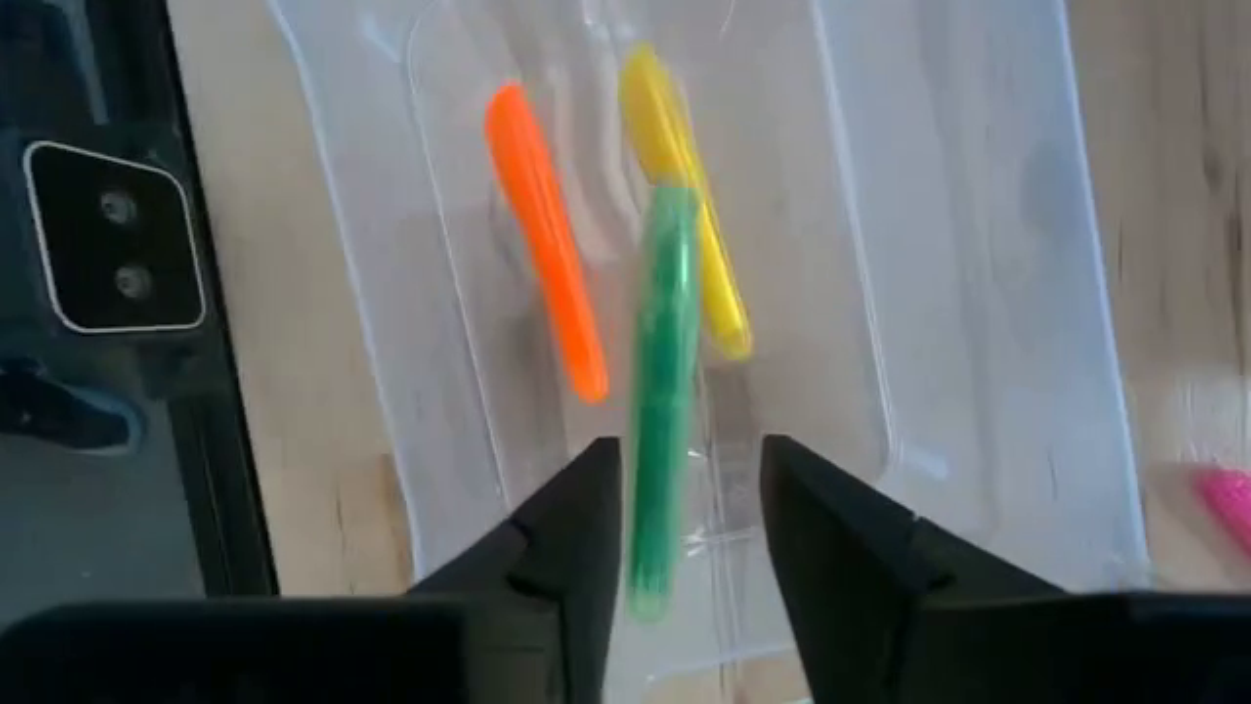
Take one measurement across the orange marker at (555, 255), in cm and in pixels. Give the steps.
True size ~ 9.0 cm
Edges: (497, 90), (605, 398)
Size in the image = sqrt((605 - 497)**2 + (398 - 90)**2) = 326 px
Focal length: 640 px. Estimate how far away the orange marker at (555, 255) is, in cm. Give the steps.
Distance from the camera = focal length * true size / size in the image = 640 * 9.0 / 326 = 17.7 cm
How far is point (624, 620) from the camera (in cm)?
19.5
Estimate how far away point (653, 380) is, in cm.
14.2
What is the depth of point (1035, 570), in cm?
19.7
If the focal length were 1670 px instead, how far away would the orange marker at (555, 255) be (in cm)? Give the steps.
Distance from the camera = focal length * true size / size in the image = 1670 * 9.0 / 326 = 46.1 cm
